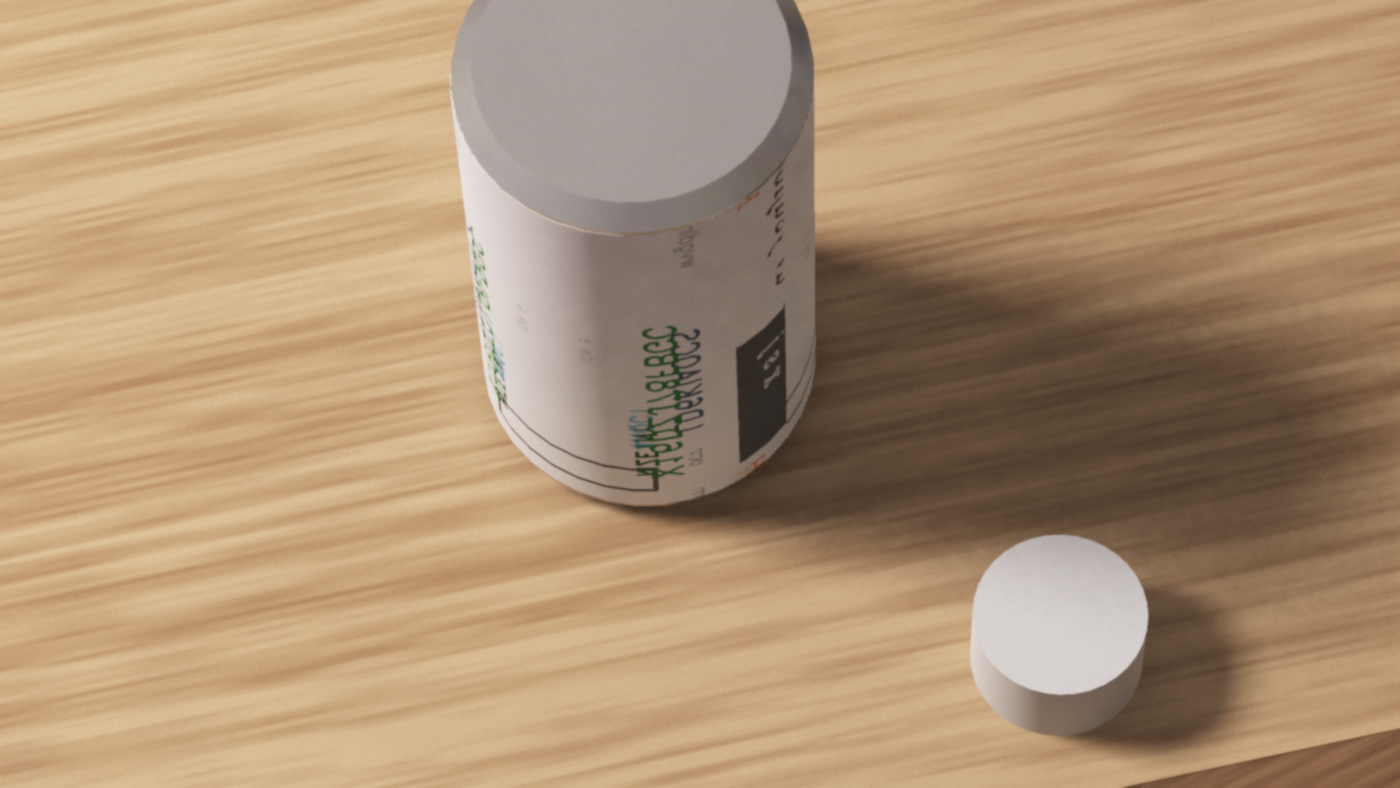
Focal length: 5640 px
Measured in 3D, the distance from the cylinder at pixel (1058, 635) to the can at pixel (640, 234) is 129 mm.
The distance separating the spot at pixel (569, 110) and the spot at pixel (1161, 750) is roughly 180 mm.
The spot at pixel (996, 686) has a depth from the camera of 1082 mm.
The segment joining the spot at pixel (333, 546) and the spot at pixel (820, 22) has a length of 153 mm.
